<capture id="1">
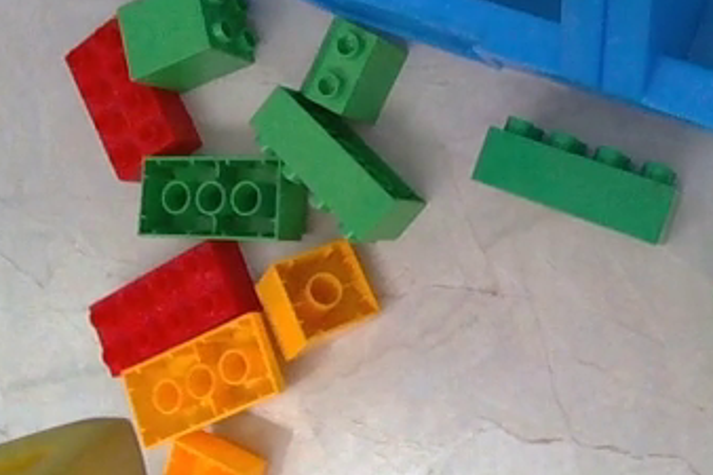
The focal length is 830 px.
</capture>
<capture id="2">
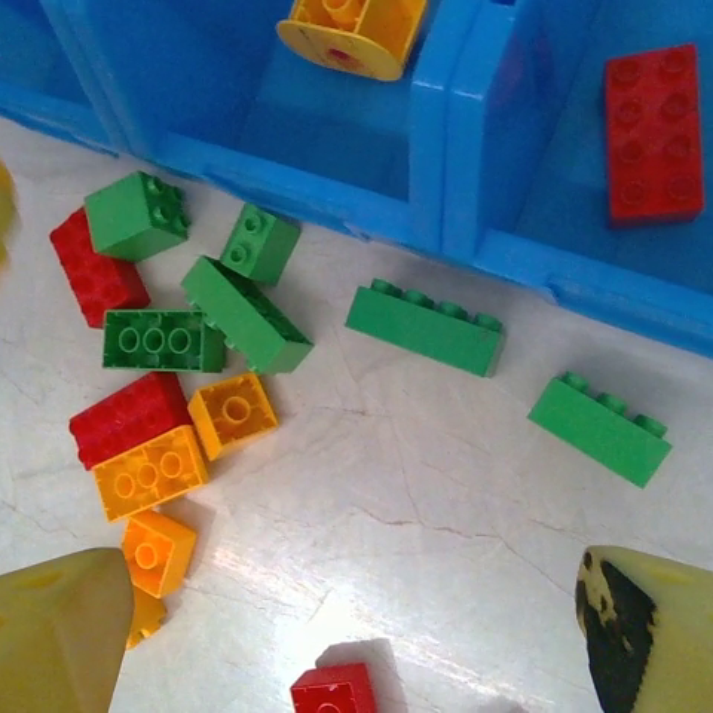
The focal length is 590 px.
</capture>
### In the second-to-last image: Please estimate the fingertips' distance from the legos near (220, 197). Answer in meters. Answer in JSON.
{"estimate_m": 0.254}

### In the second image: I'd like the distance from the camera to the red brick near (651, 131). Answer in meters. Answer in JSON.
{"estimate_m": 0.222}

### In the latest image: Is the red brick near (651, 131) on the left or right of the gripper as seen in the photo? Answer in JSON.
{"estimate": "right"}

